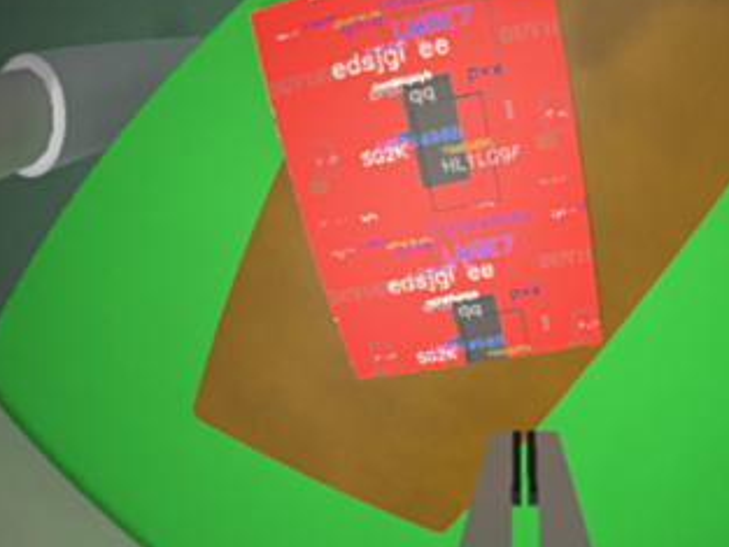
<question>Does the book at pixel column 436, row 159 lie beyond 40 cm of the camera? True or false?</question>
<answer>False</answer>
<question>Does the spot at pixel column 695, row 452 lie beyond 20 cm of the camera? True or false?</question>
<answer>True</answer>
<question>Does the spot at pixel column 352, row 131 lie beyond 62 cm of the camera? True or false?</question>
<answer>False</answer>
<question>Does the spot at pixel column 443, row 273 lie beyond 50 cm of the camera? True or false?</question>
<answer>False</answer>
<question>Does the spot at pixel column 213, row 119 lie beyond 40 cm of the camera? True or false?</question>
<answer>False</answer>
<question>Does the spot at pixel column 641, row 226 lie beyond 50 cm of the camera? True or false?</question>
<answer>False</answer>
